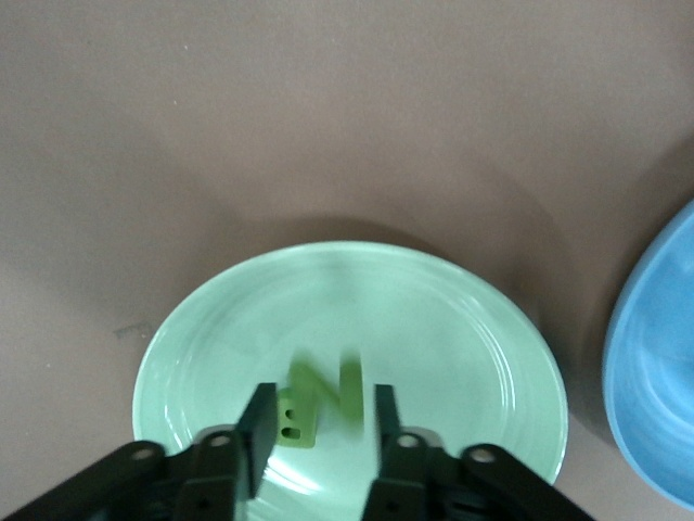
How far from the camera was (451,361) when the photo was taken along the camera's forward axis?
20.0cm

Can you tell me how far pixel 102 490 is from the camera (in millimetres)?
95

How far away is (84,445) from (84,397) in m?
0.033

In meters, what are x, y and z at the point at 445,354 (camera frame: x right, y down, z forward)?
(0.045, 0.042, 0.199)

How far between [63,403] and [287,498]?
0.132m

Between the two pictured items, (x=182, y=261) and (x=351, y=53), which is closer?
(x=351, y=53)

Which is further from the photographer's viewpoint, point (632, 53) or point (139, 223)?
point (139, 223)

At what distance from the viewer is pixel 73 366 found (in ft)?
0.699

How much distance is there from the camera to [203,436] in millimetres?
123

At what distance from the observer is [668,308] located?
0.187 metres

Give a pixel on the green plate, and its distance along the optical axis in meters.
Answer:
[455,326], 0.191 meters

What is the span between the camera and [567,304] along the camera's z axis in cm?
19.5

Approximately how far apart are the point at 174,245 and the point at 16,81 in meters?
0.088

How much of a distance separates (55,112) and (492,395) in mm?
231

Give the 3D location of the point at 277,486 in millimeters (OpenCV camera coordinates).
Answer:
(-41, 123, 233)

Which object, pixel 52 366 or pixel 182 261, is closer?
pixel 182 261

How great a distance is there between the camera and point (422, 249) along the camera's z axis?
0.615 ft

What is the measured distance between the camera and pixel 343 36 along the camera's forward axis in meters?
0.160
